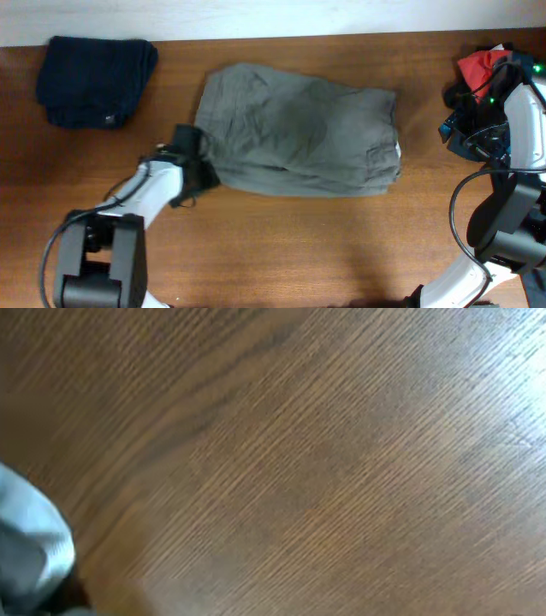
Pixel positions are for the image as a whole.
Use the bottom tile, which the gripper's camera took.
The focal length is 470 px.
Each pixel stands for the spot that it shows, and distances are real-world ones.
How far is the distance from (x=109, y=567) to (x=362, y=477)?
13.4cm

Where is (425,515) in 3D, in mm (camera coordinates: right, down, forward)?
(76, 27, 233)

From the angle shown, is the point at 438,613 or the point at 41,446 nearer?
the point at 41,446

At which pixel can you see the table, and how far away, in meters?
[325,468], 0.219 meters

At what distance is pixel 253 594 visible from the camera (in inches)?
9.79

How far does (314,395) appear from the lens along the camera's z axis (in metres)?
0.203

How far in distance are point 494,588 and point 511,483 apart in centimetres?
6.7

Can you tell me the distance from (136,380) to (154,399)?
0.010m

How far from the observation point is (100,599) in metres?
0.244

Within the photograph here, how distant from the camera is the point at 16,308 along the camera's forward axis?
0.597 feet

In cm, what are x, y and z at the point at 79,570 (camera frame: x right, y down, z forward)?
(-9.7, 5.5, 23.5)

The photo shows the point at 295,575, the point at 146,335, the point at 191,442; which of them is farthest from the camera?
the point at 295,575

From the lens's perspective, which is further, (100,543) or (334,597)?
(334,597)

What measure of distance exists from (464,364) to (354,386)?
0.048 m

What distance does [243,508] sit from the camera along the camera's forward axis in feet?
0.740

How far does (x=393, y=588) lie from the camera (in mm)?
252

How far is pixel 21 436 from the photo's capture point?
204 millimetres

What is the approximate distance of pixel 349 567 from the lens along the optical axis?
0.244m
